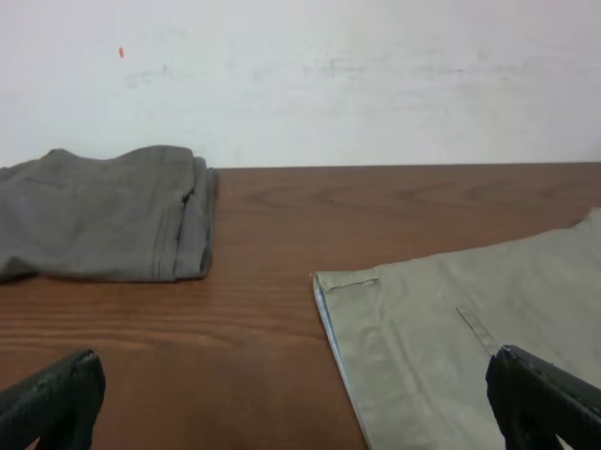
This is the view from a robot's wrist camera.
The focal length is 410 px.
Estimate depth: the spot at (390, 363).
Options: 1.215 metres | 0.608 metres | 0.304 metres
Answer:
0.304 metres
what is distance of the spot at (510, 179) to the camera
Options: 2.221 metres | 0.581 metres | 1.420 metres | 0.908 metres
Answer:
0.581 metres
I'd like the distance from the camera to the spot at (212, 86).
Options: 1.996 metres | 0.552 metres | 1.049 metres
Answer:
0.552 metres
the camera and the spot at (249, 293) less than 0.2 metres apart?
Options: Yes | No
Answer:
No
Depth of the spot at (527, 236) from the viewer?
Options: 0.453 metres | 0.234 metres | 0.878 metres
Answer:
0.453 metres
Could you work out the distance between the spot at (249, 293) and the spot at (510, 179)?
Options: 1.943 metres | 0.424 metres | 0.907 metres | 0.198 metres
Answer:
0.424 metres
